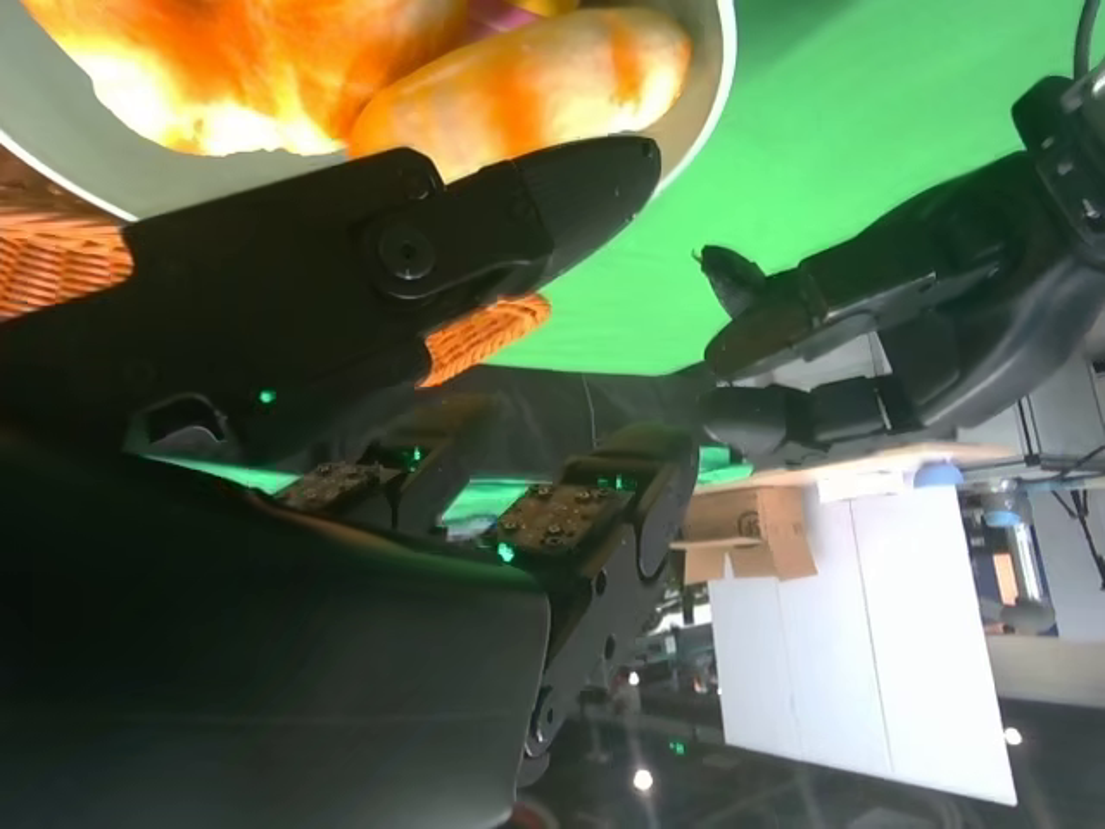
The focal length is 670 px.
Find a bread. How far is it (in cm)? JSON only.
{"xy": [518, 78], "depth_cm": 16.0}
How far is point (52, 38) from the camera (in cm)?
18.4
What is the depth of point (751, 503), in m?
2.480
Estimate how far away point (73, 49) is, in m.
0.169
